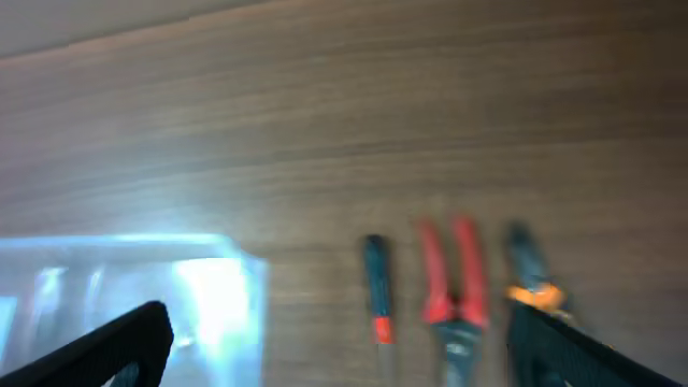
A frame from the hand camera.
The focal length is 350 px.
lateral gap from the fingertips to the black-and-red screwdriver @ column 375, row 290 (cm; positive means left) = -3.1
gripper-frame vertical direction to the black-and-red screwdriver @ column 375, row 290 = down
